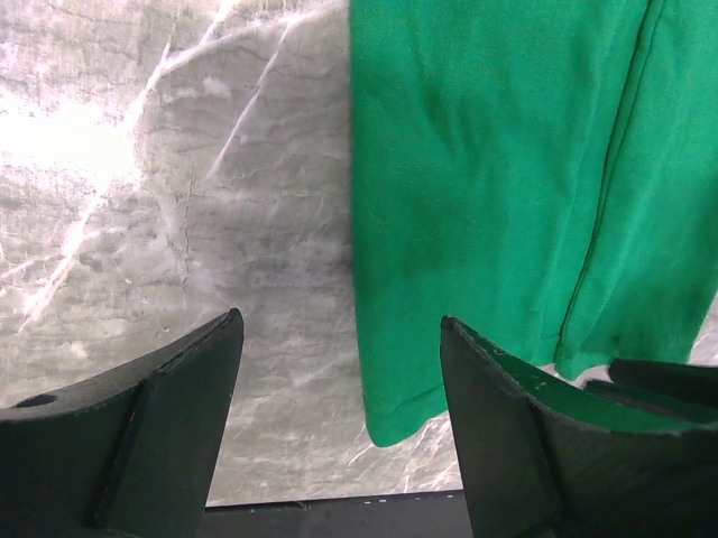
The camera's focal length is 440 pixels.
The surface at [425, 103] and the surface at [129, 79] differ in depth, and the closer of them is the surface at [129, 79].
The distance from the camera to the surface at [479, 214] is 19.5 cm.
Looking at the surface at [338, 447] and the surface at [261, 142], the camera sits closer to the surface at [261, 142].
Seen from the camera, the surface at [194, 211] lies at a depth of 16.4 cm.
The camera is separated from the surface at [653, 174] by 21.3 cm.
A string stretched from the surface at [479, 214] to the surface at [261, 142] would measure 9.8 cm.
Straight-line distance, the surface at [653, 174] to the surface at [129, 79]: 23.1 cm.
